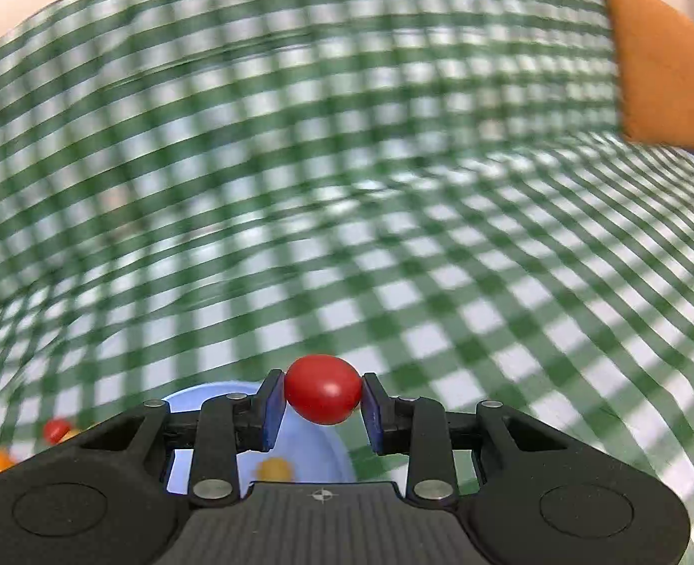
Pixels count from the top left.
the red tomato located at (x=322, y=395) vs the point at (x=464, y=190) closest:
red tomato located at (x=322, y=395)
the point at (x=474, y=120) z distance from camera (inches):
23
the point at (x=464, y=190) to the red tomato located at (x=322, y=395) dist (inches):
18
depth reading for the point at (x=219, y=408) (inches):
3
